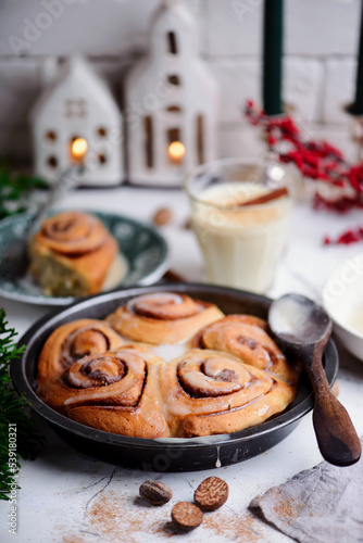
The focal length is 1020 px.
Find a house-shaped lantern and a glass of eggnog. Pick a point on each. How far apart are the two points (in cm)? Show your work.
House-shaped lantern: at (78, 127), depth ≈ 112.0 cm
Glass of eggnog: at (240, 219), depth ≈ 88.5 cm
Offset in the image plane ≈ 20.0 cm
Depth offset = 112.0 − 88.5 = 23.5 cm
Total distance = √(offset in the image plane² + depth offset²) = √(20.0² + 23.5²) = 30.9 cm
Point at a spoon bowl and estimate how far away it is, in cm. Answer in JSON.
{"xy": [299, 319], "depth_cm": 76.3}
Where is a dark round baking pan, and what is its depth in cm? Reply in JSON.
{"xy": [164, 446], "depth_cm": 65.2}
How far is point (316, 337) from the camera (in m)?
0.741
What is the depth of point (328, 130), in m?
1.153
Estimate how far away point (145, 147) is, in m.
1.152
